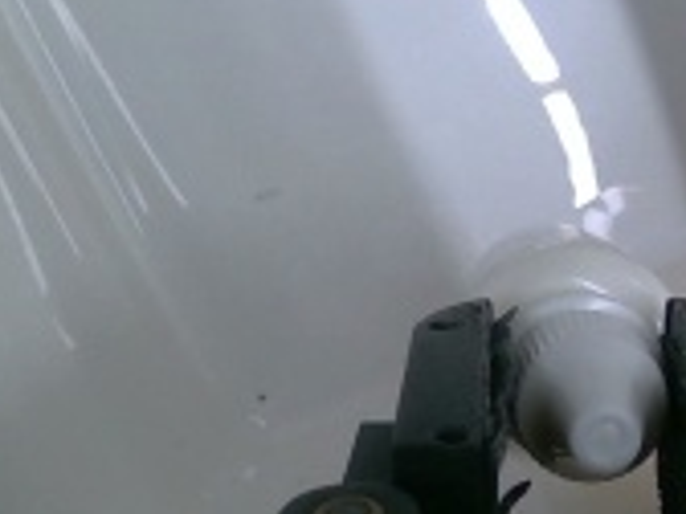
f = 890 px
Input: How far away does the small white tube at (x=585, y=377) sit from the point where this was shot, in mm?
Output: Roughly 92 mm
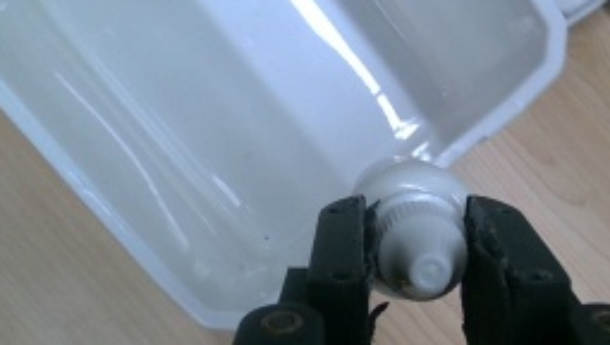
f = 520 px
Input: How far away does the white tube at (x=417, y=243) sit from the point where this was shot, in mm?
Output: Roughly 93 mm
